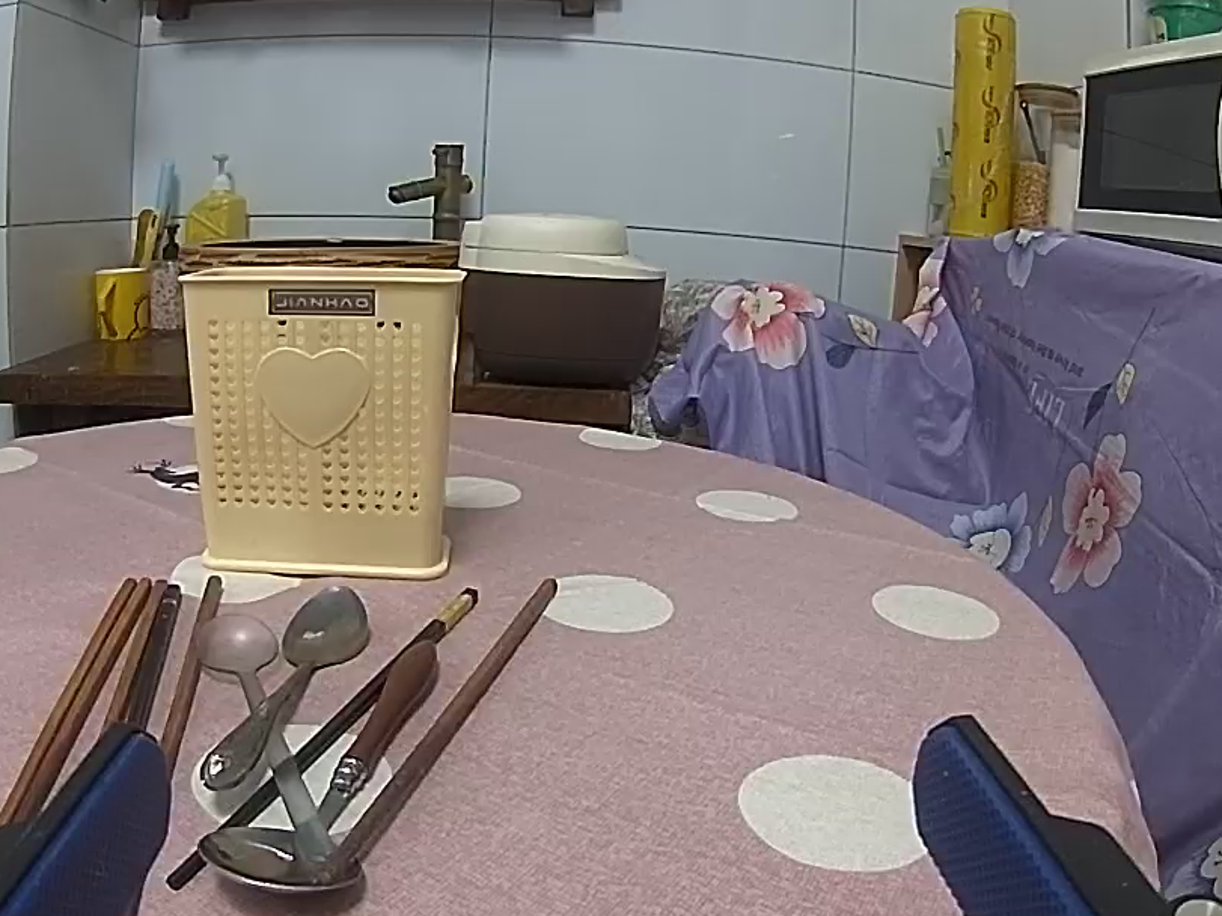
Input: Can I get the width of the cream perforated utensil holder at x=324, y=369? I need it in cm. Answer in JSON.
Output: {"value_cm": 13.2}
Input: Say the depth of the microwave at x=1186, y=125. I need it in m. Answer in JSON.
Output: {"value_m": 0.806}
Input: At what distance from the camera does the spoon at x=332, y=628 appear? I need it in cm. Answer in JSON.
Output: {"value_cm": 38.9}
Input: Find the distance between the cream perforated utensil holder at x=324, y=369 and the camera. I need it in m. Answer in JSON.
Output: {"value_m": 0.449}
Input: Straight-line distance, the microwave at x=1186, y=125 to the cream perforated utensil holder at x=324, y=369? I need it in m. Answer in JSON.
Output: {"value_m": 0.967}
